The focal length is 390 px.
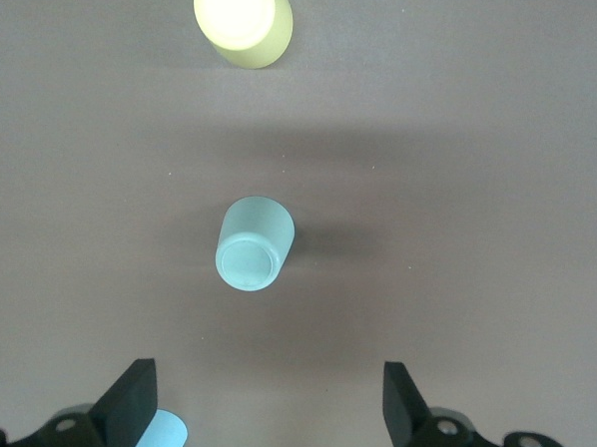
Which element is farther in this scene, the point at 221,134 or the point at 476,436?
the point at 221,134

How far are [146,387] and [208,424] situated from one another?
0.428 m

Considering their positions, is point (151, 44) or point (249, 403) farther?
point (249, 403)

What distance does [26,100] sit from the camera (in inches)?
14.68

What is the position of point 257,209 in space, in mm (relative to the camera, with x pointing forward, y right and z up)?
(376, -40, 14)

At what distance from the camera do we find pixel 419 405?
11.6 centimetres

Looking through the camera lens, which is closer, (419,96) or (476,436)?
(476,436)

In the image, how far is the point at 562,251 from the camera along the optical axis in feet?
1.336

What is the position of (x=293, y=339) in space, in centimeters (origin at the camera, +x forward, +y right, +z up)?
(45.7, -0.7, -13.8)

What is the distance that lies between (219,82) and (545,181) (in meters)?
0.333

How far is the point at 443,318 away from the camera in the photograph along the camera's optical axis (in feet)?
1.442

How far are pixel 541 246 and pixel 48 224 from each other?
530 mm

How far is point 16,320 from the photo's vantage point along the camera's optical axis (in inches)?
18.15

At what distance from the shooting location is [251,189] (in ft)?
1.300

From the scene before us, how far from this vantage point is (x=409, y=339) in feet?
1.479

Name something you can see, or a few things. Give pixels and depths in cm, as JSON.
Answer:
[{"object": "mint cup", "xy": [254, 242], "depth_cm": 32.5}]

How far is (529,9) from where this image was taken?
0.333 meters

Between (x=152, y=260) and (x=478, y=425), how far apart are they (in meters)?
0.459
